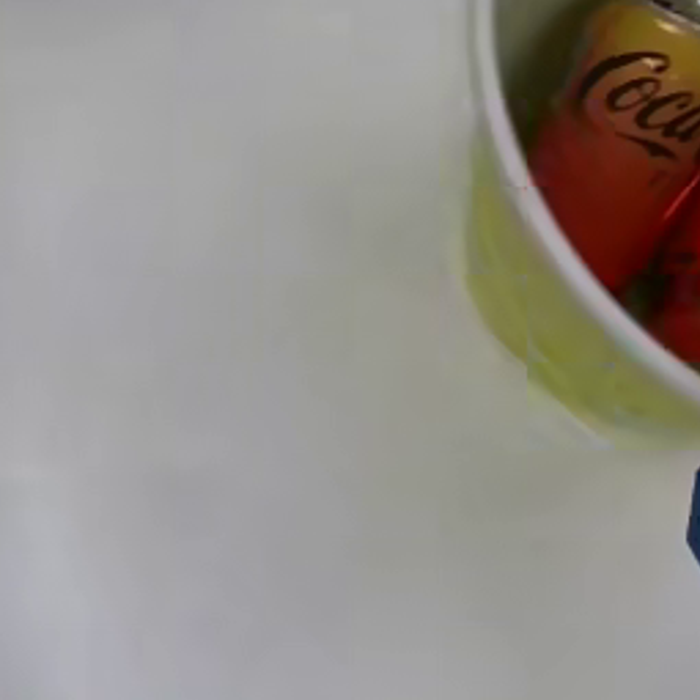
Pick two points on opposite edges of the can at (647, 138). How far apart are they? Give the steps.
Real size ≈ 5.2 cm
Endpoints: (563, 89), (695, 167)
Size in pixels = √((695 - 563)² + (167 - 89)²) = 153 px
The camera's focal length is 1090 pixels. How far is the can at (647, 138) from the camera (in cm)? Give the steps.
Distance from the camera = focal length · real size / size in pixels = 1090 · 5.2 / 153 = 37.0 cm
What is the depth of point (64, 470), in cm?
45.1
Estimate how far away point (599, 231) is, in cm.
38.5
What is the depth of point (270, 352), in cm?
46.4
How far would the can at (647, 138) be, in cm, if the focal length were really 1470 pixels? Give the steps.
Distance from the camera = focal length · real size / size in pixels = 1470 · 5.2 / 153 = 50.0 cm
